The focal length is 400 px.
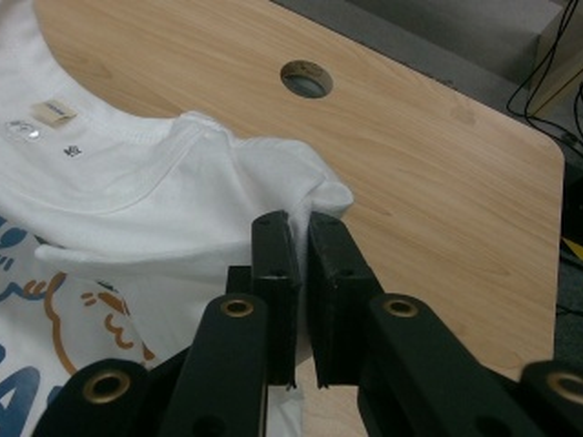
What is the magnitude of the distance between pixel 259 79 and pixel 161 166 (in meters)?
0.22

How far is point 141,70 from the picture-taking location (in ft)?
1.05

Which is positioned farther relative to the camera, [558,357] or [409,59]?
[409,59]

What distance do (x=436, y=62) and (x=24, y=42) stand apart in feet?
5.05

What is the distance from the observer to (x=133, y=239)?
13.7 cm

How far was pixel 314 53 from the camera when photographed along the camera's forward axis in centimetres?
38.3

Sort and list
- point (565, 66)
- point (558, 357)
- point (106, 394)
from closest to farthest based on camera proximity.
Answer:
point (106, 394) < point (558, 357) < point (565, 66)

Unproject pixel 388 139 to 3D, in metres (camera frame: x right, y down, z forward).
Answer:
(0.083, -0.068, 0.349)

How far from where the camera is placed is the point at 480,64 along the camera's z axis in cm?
154.3

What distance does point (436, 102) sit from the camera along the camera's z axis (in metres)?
0.39

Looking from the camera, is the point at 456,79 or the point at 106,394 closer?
the point at 106,394

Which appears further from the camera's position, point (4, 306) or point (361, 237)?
point (361, 237)

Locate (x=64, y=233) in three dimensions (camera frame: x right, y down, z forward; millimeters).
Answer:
(-80, 5, 132)

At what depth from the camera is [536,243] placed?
331mm

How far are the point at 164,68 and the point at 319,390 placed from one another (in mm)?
276

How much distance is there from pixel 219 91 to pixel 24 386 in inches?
9.77

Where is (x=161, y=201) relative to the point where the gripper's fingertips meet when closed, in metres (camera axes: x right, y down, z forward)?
(-0.051, -0.013, 0.039)

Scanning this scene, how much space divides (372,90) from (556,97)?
1336 mm

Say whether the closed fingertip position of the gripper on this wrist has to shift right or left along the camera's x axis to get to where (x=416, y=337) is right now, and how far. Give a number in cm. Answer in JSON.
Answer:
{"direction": "right", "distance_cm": 2.0}

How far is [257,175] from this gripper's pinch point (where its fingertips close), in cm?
3.7

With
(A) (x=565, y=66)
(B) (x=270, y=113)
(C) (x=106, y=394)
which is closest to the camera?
(C) (x=106, y=394)

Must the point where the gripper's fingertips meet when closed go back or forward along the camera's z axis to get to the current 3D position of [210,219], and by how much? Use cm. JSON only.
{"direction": "forward", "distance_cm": 3.3}

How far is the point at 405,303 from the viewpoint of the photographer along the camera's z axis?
7.2 centimetres

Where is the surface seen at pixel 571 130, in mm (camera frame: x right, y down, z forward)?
(973, -310, 1458)

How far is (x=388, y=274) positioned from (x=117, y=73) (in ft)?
0.86

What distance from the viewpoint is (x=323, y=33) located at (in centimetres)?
40.3

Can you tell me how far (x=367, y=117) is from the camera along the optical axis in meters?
0.36
